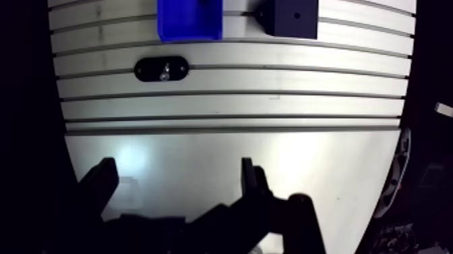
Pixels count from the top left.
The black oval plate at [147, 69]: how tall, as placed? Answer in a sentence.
The black oval plate at [147, 69] rises 18 millimeters from the table.
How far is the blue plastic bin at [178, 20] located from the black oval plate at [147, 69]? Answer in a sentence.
The actual distance between the blue plastic bin at [178, 20] and the black oval plate at [147, 69] is close to 106 millimeters.
